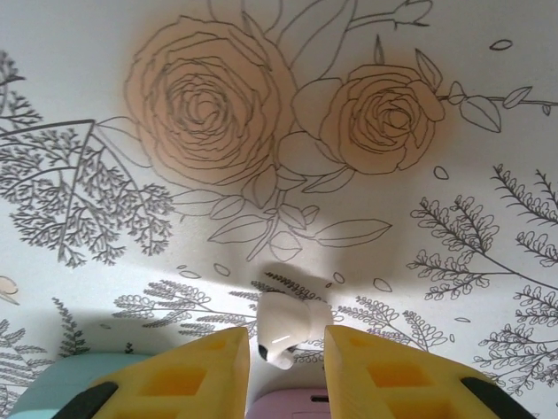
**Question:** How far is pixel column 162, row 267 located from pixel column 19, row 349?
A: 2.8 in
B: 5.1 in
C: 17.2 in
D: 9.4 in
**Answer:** A

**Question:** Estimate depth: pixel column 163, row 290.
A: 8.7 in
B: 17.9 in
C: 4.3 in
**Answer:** C

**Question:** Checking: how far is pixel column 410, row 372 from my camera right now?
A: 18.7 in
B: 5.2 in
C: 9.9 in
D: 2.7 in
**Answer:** D

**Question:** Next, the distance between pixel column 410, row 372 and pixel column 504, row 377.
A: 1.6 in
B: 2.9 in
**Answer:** B

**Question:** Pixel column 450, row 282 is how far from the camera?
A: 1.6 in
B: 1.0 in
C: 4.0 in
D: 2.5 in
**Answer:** C

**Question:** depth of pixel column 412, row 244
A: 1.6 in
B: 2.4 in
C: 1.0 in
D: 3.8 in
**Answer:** D

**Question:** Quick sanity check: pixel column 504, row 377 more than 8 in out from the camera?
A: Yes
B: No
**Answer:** B

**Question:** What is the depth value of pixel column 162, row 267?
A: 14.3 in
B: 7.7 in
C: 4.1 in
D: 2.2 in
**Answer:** C

